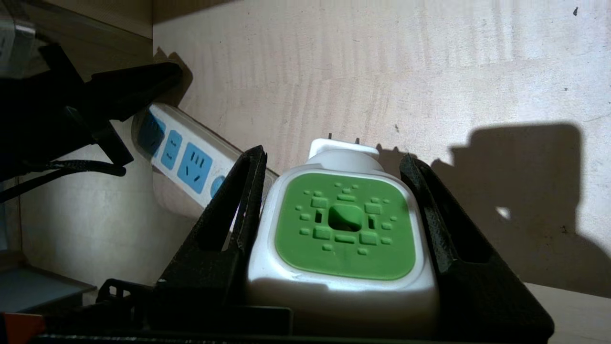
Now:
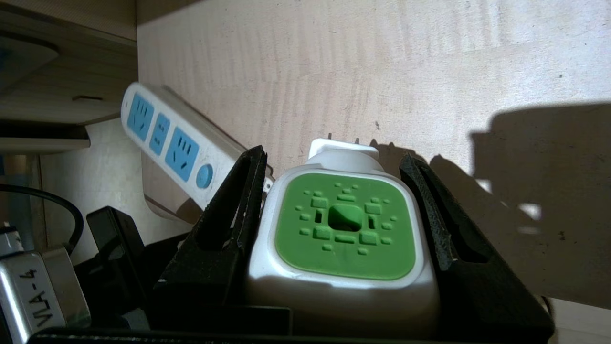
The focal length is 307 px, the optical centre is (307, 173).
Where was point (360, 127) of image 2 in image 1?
[380, 129]
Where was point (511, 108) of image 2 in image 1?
[521, 116]
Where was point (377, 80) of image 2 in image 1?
[398, 87]
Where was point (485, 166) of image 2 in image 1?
[497, 167]
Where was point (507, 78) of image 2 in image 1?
[518, 89]
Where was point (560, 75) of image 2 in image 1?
[565, 89]
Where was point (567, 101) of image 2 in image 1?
[571, 111]
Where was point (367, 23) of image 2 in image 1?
[389, 34]
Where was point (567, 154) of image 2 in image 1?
[570, 158]
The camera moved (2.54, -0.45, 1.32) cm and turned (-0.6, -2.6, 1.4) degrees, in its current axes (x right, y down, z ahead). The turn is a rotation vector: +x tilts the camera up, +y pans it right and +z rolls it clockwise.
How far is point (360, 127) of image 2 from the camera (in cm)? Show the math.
Match in image 1: (380, 129)
Lens distortion: small
With the camera's turn undone = (380, 129) rotated by (0.6, 2.6, -1.4) degrees = (394, 123)
Shift in x = 394 - 360 = 34 px
Pixels from centre = 394 - 307 = 87 px
Depth = (focal length · move right - pixels from centre · move ahead) / shift = (307 · 2.54 - 87 · 1.32) / 34 = (779.78 - 114.84) / 34 = 664.94 / 34 = 19.6 cm
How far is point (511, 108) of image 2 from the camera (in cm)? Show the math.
Match in image 1: (521, 116)
Lens distortion: small
With the camera's turn undone = (521, 116) rotated by (0.6, 2.6, -1.4) degrees = (541, 105)
Shift in x = 541 - 511 = 30 px
Pixels from centre = 541 - 307 = 234 px
Depth = (focal length · move right - pixels from centre · move ahead) / shift = (307 · 2.54 - 234 · 1.32) / 30 = (779.78 - 308.88) / 30 = 470.9 / 30 = 15.7 cm
